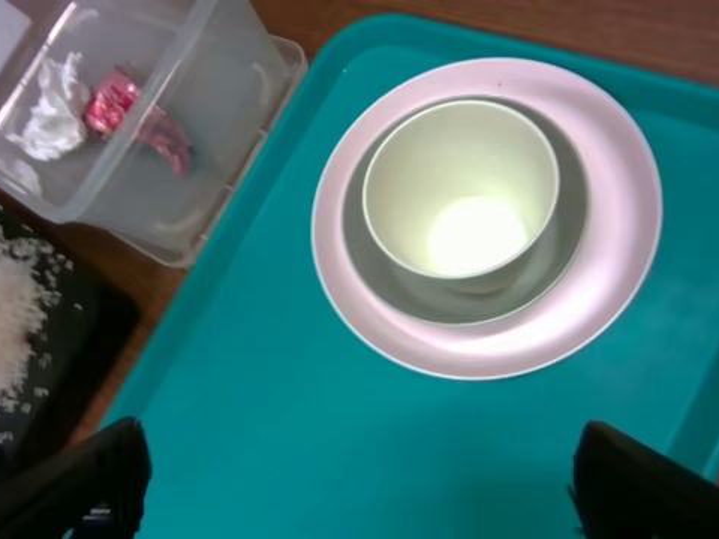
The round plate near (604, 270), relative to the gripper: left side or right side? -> right
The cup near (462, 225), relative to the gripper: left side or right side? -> right
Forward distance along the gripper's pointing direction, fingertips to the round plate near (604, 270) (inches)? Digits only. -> 5.9
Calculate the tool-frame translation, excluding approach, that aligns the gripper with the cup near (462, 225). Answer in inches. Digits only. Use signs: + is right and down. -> (2.3, 0.9)
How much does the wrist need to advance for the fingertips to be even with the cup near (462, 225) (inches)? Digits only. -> 7.6
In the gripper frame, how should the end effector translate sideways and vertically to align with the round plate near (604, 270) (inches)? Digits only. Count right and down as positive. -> (4.8, 1.2)
